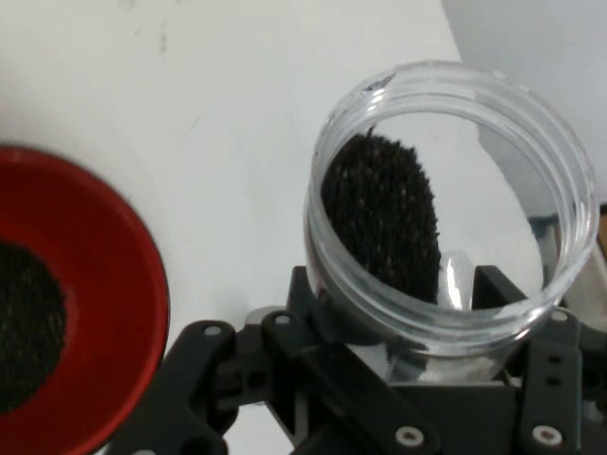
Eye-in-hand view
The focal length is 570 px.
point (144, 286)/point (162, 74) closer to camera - Point (144, 286)
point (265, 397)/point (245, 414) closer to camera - Point (265, 397)
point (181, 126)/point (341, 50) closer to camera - Point (181, 126)
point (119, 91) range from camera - 39.9cm
